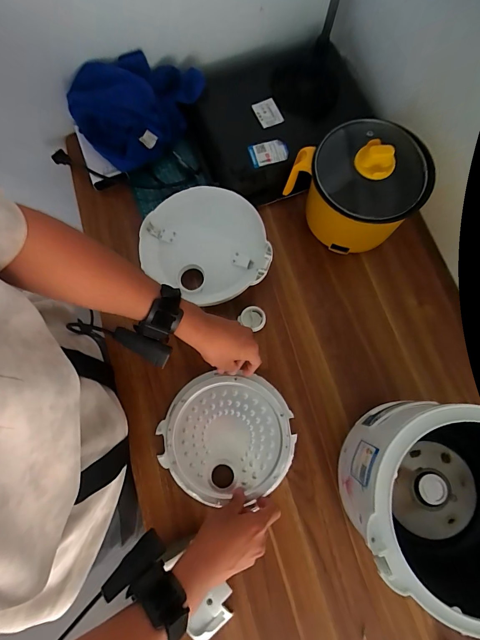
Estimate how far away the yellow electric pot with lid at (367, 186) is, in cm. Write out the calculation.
Opposite edges: (309, 229), (423, 142)
Actual span ≈ 22.6 cm
Apparent span = √((423 − 309)² + (229 − 142)²) = 143 px
Focal length ≈ 330 px
Depth = focal length × actual span / apparent span = 330 × 22.6 / 143 = 52.2 cm
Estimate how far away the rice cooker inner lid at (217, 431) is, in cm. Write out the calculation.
Opposite edges: (157, 435), (296, 435)
Actual span ≈ 21.6 cm
Apparent span = 296 − 157 = 139 px
Depth = focal length × actual span / apparent span = 330 × 21.6 / 139 = 51.3 cm
